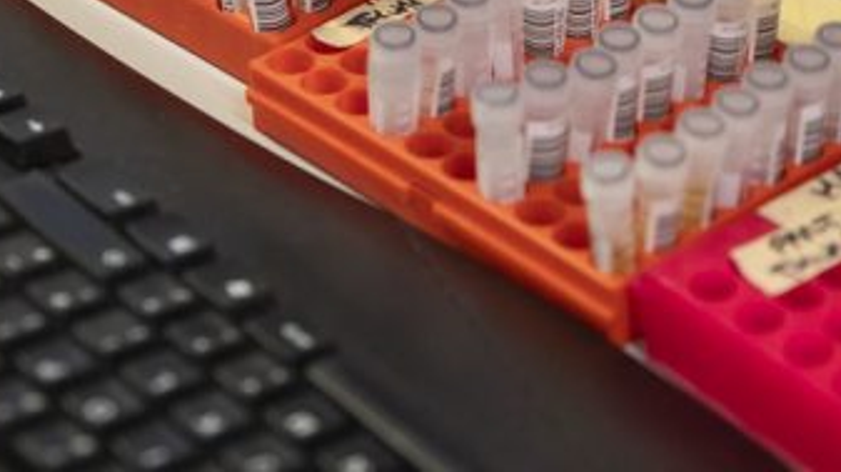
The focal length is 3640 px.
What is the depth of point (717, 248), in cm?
85.6
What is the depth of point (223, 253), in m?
0.844
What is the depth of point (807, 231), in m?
0.862
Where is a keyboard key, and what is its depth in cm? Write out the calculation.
Location: (68, 226)
Opposite edges: (6, 183), (136, 270)
Size in pixels = √((136 − 6)² + (270 − 183)²) = 156 px
Real size ≈ 3.6 cm
Distance = focal length × real size ÷ size in pixels = 3640 × 3.6 ÷ 156 = 84.0 cm
